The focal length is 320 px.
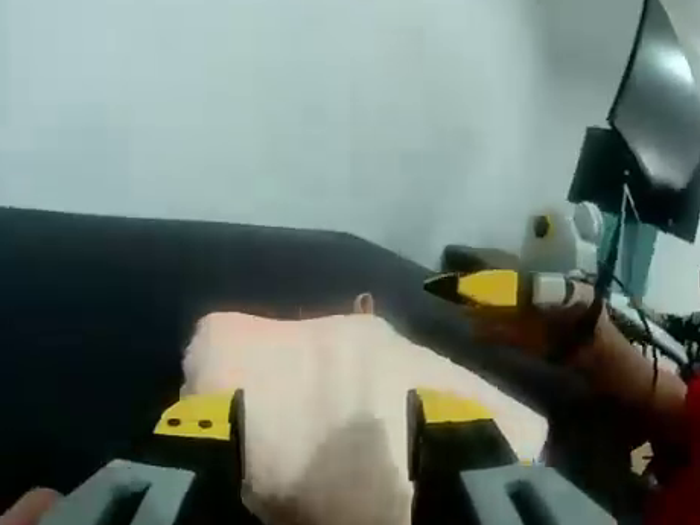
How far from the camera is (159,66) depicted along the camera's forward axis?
1.065 feet

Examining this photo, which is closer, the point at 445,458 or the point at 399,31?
the point at 445,458

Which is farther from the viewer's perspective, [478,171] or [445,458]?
[478,171]

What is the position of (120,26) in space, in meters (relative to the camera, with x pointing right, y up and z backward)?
(-0.295, 0.307, -0.252)

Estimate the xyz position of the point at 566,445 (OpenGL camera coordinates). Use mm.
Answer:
(186, -156, -194)

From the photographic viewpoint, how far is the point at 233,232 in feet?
1.440

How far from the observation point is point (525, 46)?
99.2cm

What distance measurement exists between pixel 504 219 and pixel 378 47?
1.172 meters

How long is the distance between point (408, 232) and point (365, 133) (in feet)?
1.211

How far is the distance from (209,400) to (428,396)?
75mm

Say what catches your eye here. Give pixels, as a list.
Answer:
- black table [22,294]
- pale pink towel [309,355]
- dark monitor [653,134]

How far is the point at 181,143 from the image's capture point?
41.1 centimetres

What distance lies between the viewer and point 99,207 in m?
0.352

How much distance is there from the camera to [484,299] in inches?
8.22

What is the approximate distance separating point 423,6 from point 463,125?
414 millimetres

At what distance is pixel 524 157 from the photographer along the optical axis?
1.361m

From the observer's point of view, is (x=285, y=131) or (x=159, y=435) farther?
(x=285, y=131)

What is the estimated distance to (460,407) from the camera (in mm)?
94
